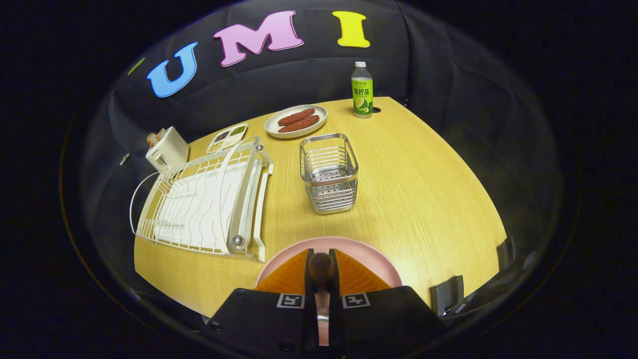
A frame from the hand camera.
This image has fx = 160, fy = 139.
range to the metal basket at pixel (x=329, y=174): 12.1 in
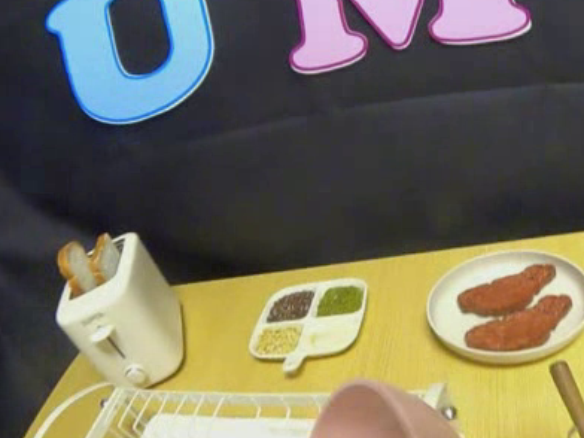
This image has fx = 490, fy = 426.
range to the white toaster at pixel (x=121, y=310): 23.2 in
